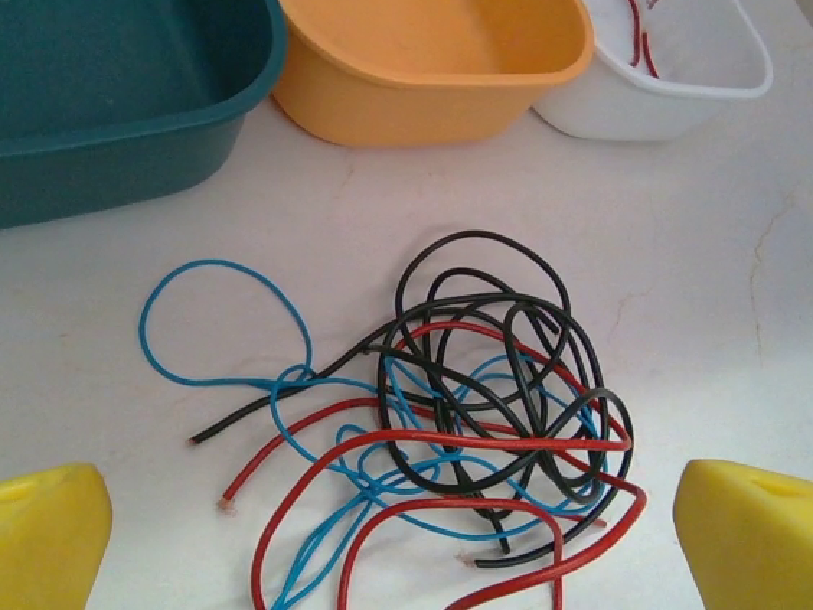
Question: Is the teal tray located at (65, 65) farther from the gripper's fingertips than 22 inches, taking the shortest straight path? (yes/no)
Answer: No

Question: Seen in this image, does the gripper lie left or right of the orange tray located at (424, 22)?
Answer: Left

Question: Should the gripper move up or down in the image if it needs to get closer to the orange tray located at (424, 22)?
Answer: Up

